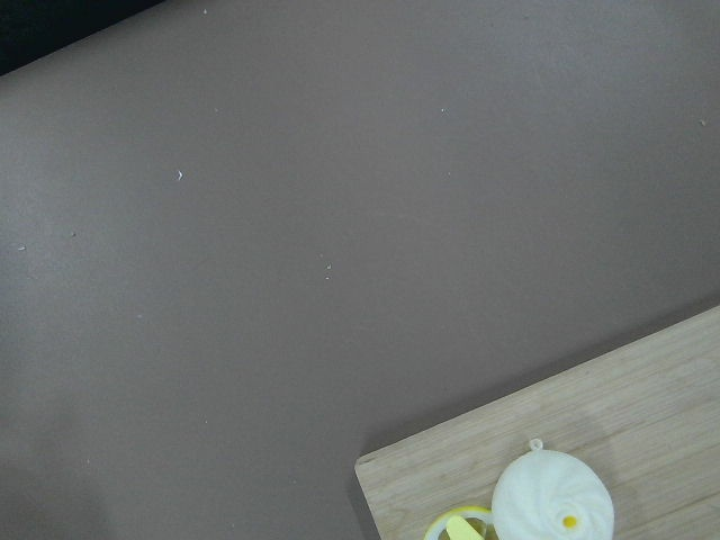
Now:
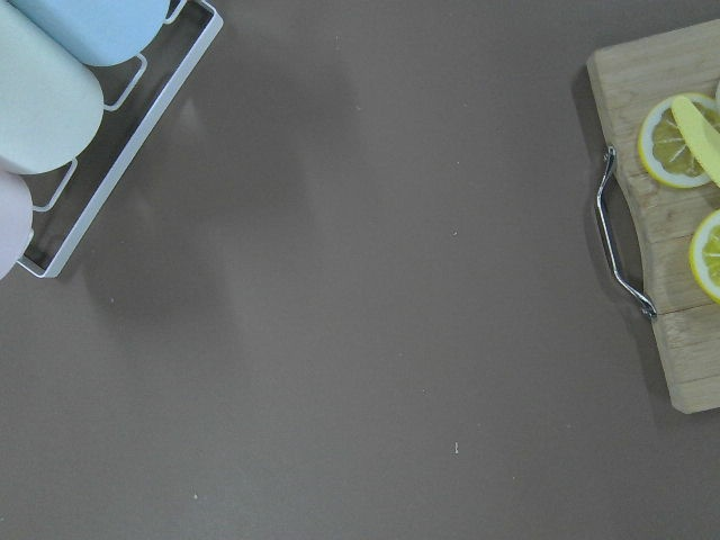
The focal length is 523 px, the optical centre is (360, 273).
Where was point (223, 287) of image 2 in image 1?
out of view
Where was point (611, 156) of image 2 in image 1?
out of view
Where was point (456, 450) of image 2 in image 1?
out of view
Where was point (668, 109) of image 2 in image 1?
[444, 531]
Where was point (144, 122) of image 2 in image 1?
out of view
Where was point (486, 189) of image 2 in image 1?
out of view
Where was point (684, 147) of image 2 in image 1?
out of view
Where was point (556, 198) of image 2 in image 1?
out of view
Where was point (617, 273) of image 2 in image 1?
out of view
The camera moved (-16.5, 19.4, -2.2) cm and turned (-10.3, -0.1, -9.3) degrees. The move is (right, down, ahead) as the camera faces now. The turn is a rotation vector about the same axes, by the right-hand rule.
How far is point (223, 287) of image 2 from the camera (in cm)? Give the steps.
Match in image 1: out of view, so can't triangulate
Depth by eye ≈ 37.1 cm
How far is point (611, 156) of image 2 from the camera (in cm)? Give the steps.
Match in image 1: out of view, so can't triangulate
Depth by eye ≈ 33.6 cm
